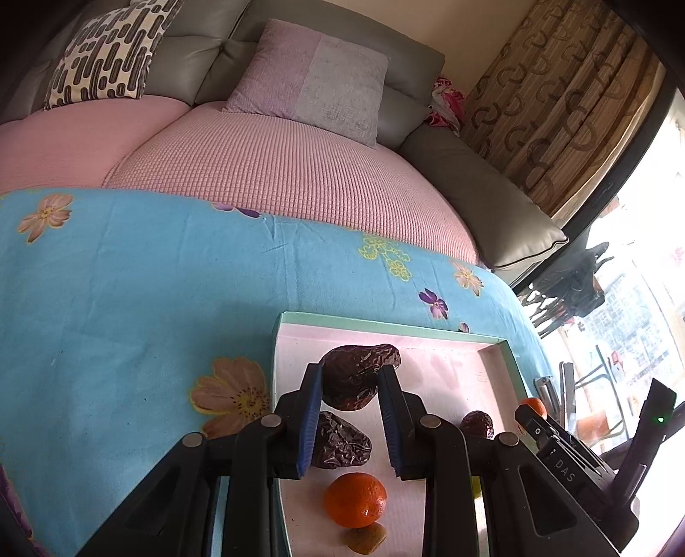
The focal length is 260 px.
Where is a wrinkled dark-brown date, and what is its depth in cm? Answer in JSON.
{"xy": [350, 368], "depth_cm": 13.1}
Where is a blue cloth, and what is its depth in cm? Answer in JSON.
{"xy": [122, 304], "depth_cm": 14.9}
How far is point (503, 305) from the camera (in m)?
0.425
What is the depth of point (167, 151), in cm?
28.0
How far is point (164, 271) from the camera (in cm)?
18.3
